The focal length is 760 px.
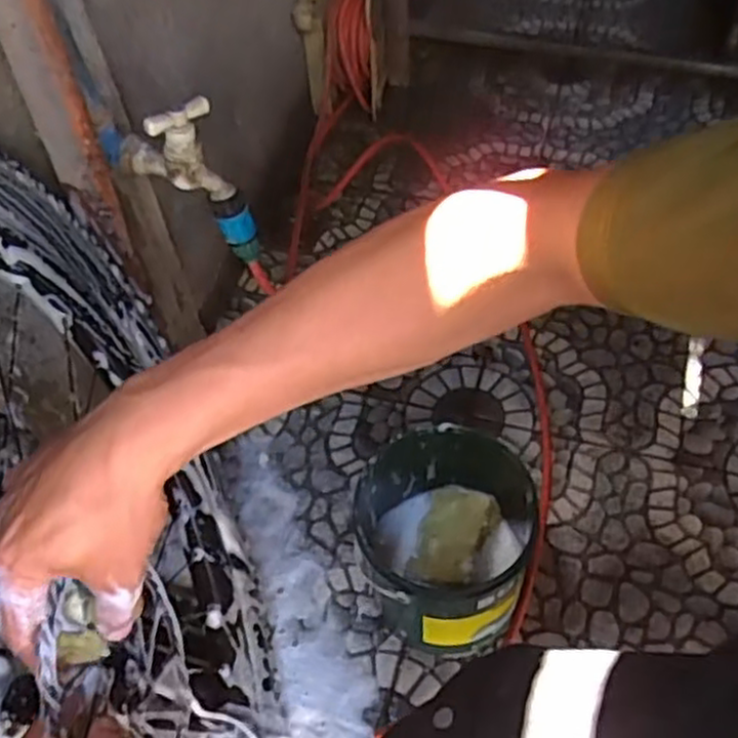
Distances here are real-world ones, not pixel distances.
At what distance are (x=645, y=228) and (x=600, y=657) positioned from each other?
0.343 meters

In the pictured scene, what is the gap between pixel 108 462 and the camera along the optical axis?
36.4 centimetres

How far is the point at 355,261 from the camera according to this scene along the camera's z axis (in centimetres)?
38.2

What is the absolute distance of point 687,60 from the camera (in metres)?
1.338

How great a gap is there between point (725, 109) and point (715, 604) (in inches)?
34.79

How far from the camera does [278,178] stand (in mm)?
1238

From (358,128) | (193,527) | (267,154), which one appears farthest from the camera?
(358,128)

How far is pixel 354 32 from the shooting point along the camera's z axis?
127.2cm

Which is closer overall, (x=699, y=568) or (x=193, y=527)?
(x=193, y=527)

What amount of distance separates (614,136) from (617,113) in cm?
6.0

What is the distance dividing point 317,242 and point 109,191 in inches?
22.83

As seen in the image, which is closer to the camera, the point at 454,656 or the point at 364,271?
the point at 364,271

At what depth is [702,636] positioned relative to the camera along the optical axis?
0.795 metres

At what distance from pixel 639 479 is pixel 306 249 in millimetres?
604

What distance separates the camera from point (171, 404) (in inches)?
14.40

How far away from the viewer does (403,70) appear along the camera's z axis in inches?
53.90

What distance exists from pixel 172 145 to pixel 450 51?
95.0 centimetres

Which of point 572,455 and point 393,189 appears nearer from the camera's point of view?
point 572,455

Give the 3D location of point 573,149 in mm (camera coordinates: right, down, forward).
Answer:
(348, -374, 1289)

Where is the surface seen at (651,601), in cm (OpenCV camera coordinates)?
(30.7, 25.3, 82.3)

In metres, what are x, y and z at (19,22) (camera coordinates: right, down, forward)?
(-0.234, -0.233, 0.508)

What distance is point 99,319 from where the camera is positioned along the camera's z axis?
0.645 metres

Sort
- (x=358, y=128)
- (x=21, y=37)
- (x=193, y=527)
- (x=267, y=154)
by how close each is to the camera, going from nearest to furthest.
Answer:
1. (x=21, y=37)
2. (x=193, y=527)
3. (x=267, y=154)
4. (x=358, y=128)
